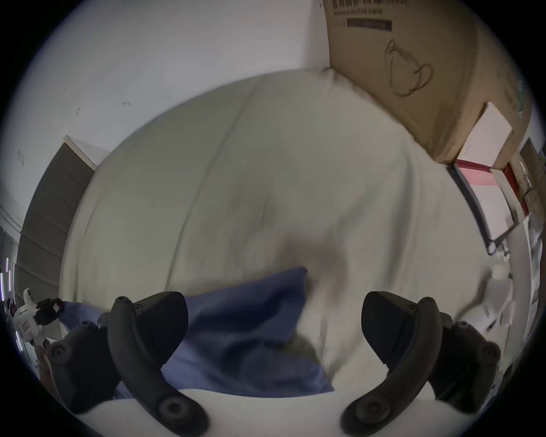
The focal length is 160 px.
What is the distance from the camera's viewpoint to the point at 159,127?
36.6 centimetres

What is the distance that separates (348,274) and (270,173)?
14.4 centimetres

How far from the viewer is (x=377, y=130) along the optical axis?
21.0 cm

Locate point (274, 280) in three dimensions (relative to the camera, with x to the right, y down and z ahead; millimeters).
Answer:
(2, 55, 137)

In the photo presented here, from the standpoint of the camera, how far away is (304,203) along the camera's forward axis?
0.561 ft

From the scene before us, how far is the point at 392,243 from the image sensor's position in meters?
0.14

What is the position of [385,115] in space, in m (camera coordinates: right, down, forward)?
(0.227, -0.208, 0.231)

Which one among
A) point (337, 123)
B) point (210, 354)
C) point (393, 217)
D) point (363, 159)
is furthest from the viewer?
point (337, 123)

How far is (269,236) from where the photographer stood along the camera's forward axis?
0.528 ft

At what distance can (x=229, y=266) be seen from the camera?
0.15 metres

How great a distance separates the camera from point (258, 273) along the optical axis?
0.482ft

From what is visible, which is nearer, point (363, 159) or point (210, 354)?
point (210, 354)

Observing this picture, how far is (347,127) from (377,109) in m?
0.13

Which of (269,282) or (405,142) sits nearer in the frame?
(269,282)

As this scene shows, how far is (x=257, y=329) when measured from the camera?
0.12 metres

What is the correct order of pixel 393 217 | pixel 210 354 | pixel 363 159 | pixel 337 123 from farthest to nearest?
pixel 337 123
pixel 363 159
pixel 393 217
pixel 210 354

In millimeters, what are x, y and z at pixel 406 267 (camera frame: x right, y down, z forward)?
(137, 49, 123)

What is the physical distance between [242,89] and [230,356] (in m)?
0.55

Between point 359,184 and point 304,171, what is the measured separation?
70 millimetres

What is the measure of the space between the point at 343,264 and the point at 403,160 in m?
0.18

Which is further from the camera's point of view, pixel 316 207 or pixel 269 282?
pixel 316 207

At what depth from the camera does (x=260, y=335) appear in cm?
11.6

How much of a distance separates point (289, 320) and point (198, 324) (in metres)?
0.09
